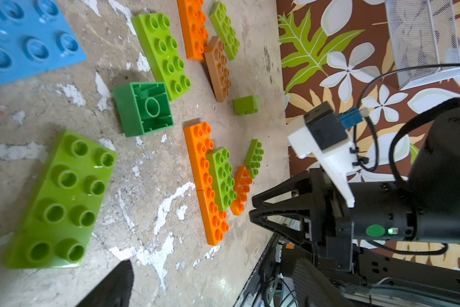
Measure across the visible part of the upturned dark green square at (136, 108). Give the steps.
True span ≈ 3.7 cm
Opposite edges: (118, 113), (168, 101)
Apparent span = √((168 − 118)² + (113 − 101)²) = 51 px
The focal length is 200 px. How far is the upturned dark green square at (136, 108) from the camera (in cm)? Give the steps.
Depth = focal length × true span ÷ apparent span = 200 × 3.7 ÷ 51 = 14.5 cm
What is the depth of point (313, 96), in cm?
64.4
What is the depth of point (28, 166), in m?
0.101
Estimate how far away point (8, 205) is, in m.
0.094
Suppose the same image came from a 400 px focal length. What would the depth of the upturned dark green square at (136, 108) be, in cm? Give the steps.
Depth = focal length × true span ÷ apparent span = 400 × 3.7 ÷ 51 = 29.0 cm
